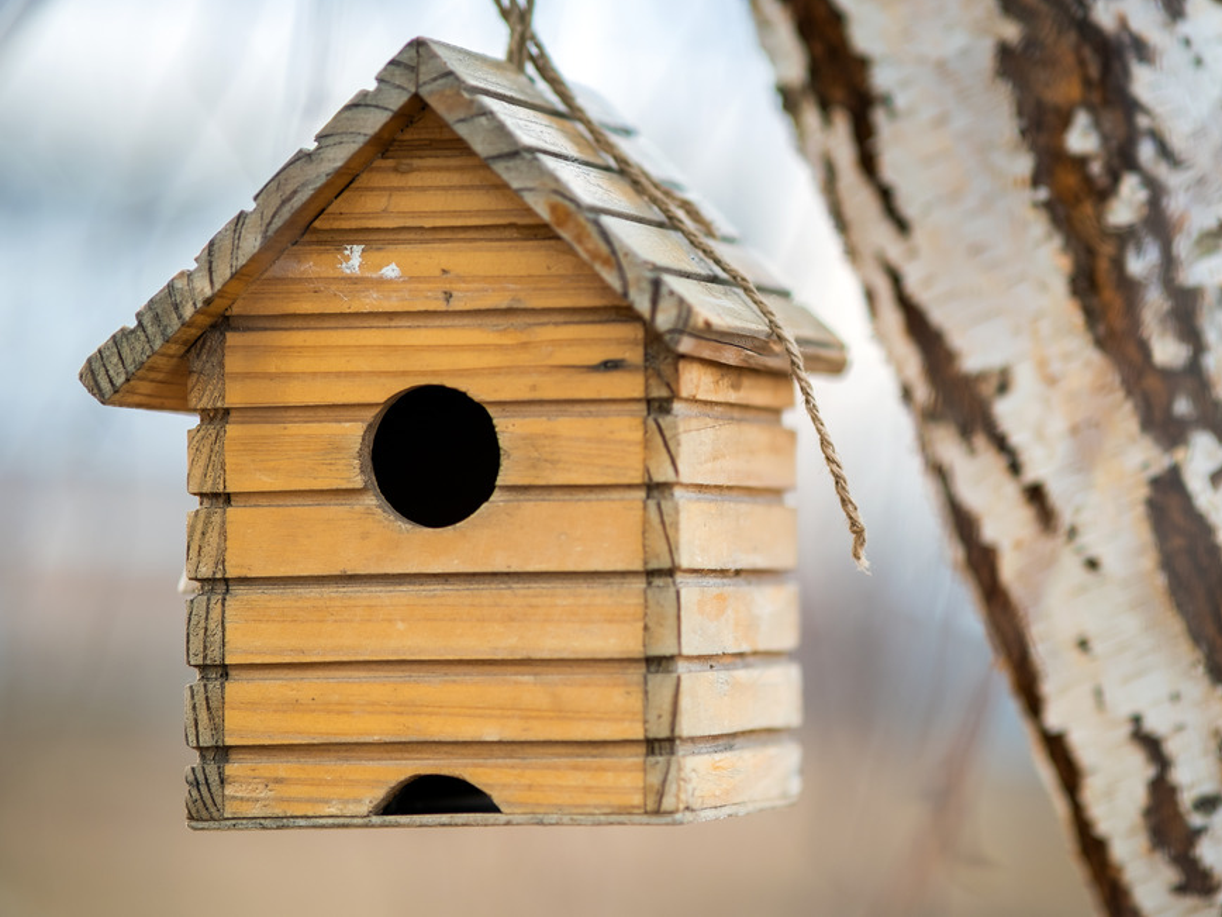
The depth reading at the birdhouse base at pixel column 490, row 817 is twenty-one inches.
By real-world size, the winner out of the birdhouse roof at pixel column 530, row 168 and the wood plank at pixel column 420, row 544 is the birdhouse roof.
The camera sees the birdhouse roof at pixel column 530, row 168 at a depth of twenty-two inches.
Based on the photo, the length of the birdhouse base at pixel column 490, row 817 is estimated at six inches.
